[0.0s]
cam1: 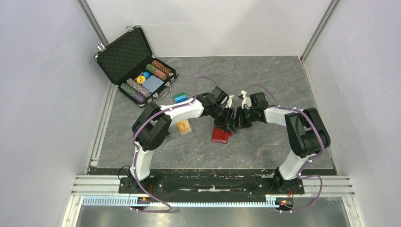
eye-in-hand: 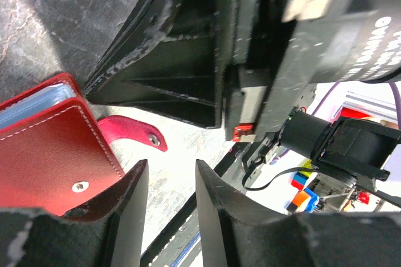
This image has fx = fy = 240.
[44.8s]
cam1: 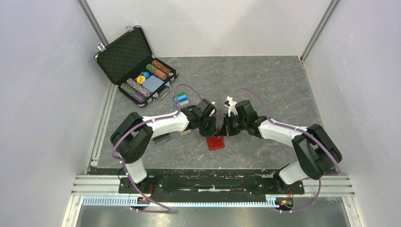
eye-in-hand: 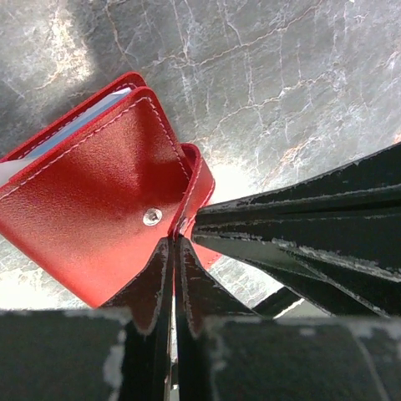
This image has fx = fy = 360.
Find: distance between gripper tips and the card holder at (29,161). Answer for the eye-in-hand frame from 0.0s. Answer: About 7.6 cm.
